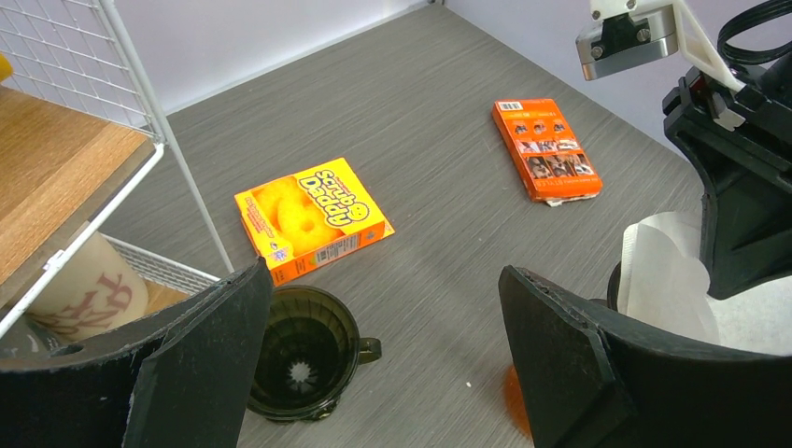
> If the gripper were to line up with the orange box at (312, 215), would it shift left or right?
For the orange box at (312, 215), it's left.
> Along the direction of approach, how far does the orange box at (312, 215) lie ahead of the tips? Roughly is fine.
Around 8 inches to go.
